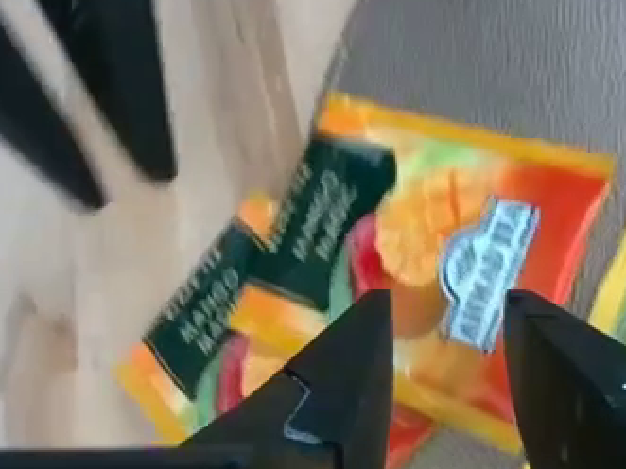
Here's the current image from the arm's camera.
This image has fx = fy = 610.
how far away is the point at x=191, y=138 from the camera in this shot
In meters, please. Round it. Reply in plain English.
The depth of the point at x=191, y=138 is 0.19 m.
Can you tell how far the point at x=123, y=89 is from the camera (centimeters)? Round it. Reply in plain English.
The point at x=123, y=89 is at a depth of 12 cm.
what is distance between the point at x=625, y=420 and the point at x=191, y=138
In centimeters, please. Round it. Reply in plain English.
Taking depth into account, the point at x=625, y=420 and the point at x=191, y=138 are 15 cm apart.
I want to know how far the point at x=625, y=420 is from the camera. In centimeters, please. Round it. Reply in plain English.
Along the camera's viewing axis, the point at x=625, y=420 is 6 cm out.
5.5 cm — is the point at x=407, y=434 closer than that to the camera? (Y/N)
N
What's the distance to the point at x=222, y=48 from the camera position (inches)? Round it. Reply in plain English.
In this image, the depth of the point at x=222, y=48 is roughly 8 in.
